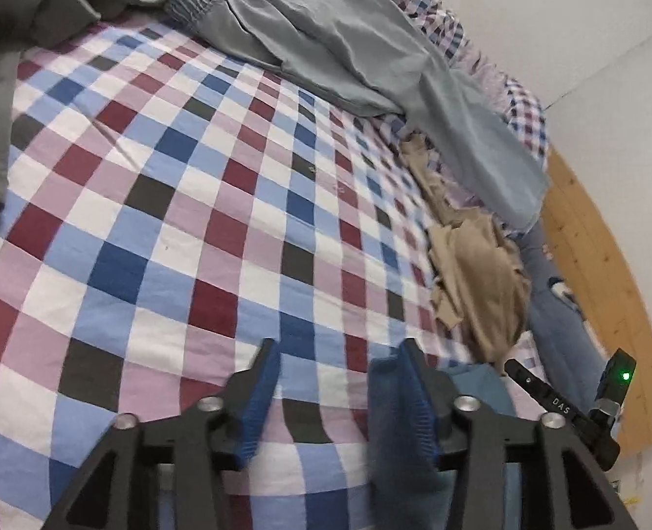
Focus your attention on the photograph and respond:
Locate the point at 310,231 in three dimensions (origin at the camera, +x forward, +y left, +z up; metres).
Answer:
(0.212, 0.011, 0.024)

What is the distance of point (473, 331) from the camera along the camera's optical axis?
1.042 feet

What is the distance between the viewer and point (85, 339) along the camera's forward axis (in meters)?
0.086

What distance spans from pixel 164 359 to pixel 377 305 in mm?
162

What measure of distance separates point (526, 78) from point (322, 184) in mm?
1405

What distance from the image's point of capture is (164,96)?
0.174 metres

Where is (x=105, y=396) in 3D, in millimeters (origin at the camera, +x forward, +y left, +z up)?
(79, 80, -46)

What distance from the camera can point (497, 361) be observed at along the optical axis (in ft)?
1.036

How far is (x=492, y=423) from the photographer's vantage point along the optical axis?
0.210ft

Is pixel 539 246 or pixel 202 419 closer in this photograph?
pixel 202 419

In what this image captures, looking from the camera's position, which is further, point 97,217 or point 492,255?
point 492,255

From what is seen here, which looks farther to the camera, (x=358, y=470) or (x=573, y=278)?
(x=573, y=278)

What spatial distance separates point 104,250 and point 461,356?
1.095 feet

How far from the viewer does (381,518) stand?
110mm

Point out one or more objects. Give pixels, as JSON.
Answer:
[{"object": "green LED", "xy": [625, 376]}, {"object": "headboard", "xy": [602, 272]}]

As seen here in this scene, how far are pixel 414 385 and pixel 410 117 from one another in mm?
535

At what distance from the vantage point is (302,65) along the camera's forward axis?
34.0 cm

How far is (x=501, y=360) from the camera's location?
12.82 inches
